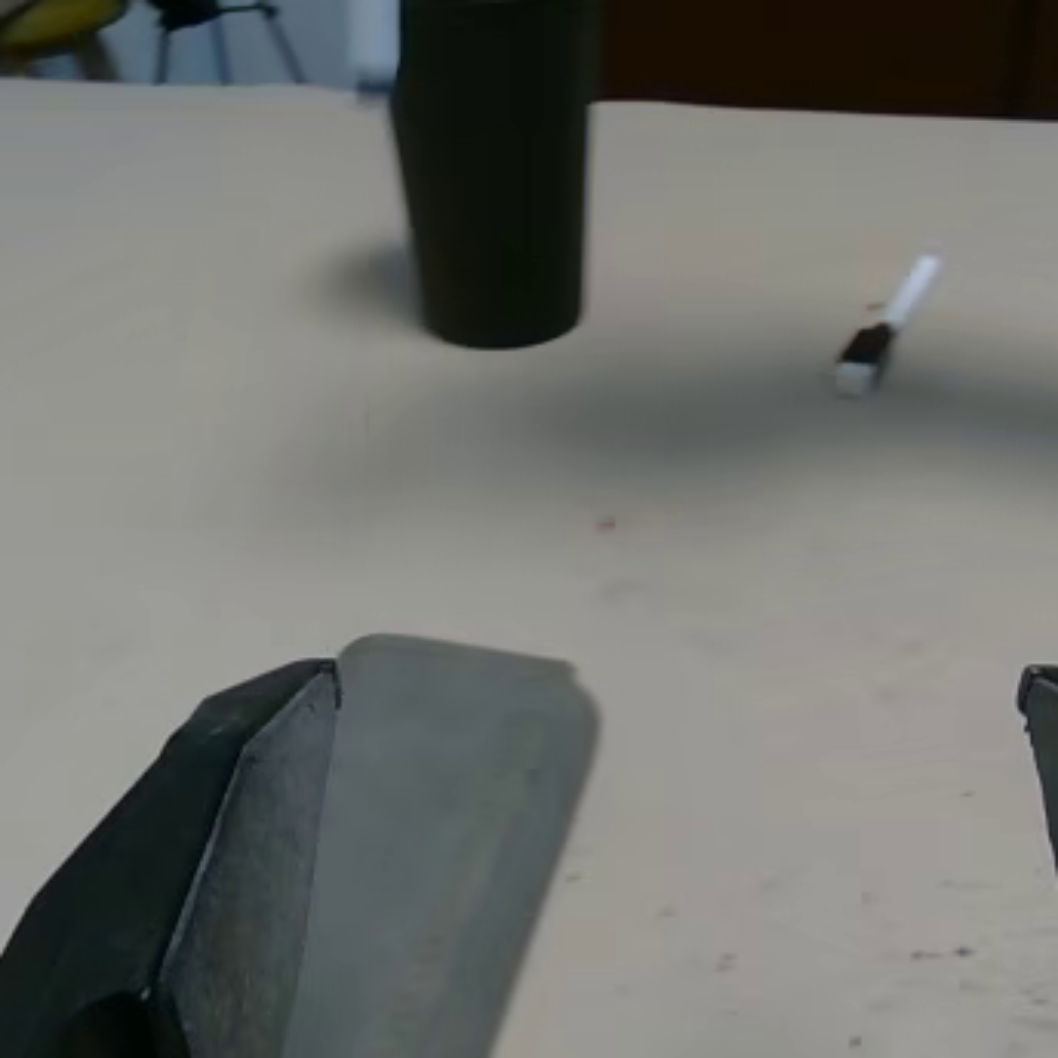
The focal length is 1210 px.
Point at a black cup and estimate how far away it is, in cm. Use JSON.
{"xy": [499, 32], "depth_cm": 34.5}
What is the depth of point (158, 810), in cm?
9.0
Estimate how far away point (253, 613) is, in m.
0.30
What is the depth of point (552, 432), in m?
0.37
